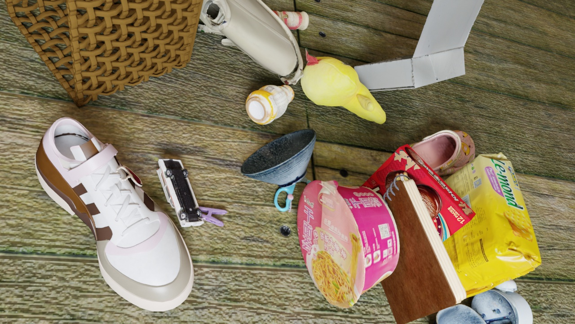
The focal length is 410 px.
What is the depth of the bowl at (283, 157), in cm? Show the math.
Edges: (240, 171), (315, 133)
Physical size: about 13.8 cm
Size in the image = sqrt((315 - 240)^2 + (171 - 133)^2) = 84 px
Depth = focal length * physical size / size in the image = 410 * 13.8 / 84 = 67.4 cm
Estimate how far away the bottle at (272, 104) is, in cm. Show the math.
Edges: (246, 99), (293, 99)
Physical size: about 8.7 cm
Size in the image = 293 - 246 = 47 px
Depth = focal length * physical size / size in the image = 410 * 8.7 / 47 = 75.9 cm
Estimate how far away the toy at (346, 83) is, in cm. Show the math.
Edges: (300, 85), (385, 112)
Physical size: about 17.4 cm
Size in the image = sqrt((385 - 300)^2 + (112 - 85)^2) = 89 px
Depth = focal length * physical size / size in the image = 410 * 17.4 / 89 = 80.2 cm
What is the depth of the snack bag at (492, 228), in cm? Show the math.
Edges: (477, 156), (519, 277)
Physical size: about 21.3 cm
Size in the image = sqrt((519 - 477)^2 + (277 - 156)^2) = 128 px
Depth = focal length * physical size / size in the image = 410 * 21.3 / 128 = 68.2 cm
